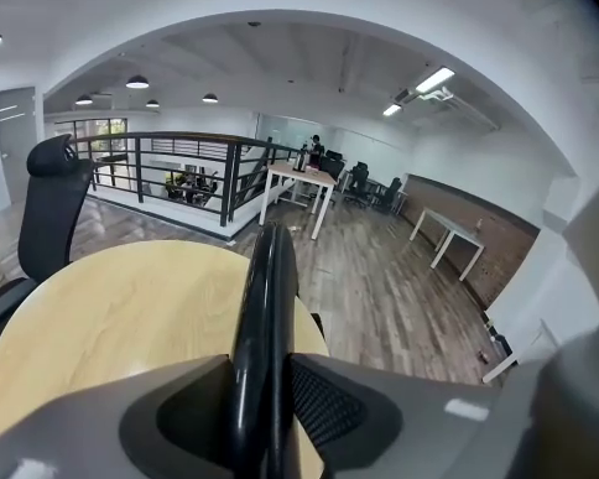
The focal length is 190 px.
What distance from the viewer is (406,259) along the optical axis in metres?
2.87

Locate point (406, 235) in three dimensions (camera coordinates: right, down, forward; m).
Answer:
(2.435, -0.126, 4.139)

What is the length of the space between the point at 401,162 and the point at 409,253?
10.983 ft

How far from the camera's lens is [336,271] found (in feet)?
6.22

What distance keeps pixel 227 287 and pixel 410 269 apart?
285.2 cm

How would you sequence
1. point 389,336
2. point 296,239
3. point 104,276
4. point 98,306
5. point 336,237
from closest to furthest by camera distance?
point 98,306
point 104,276
point 389,336
point 296,239
point 336,237

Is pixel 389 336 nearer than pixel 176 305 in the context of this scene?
No

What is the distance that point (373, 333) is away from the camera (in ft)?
4.23

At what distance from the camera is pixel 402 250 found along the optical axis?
3147 millimetres

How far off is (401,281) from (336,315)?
4.123 feet

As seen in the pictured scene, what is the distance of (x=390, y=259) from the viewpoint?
8.638ft

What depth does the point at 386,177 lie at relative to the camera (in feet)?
17.86

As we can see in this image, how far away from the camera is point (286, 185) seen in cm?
454.6

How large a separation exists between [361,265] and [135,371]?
227.2 cm

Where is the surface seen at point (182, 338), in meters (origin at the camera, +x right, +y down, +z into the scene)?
(-0.168, 0.145, 0.214)

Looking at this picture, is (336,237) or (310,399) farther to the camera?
(336,237)

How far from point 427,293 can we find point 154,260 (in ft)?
8.76

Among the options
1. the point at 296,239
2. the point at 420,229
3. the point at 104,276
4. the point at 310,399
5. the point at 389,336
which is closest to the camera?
the point at 310,399

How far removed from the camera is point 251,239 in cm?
199.5

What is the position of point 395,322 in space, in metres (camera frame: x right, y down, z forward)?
(0.852, 0.683, 1.479)

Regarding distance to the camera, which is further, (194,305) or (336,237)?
(336,237)

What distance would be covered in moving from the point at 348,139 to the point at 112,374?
251.28 inches

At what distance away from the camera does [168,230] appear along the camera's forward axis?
167.8 centimetres
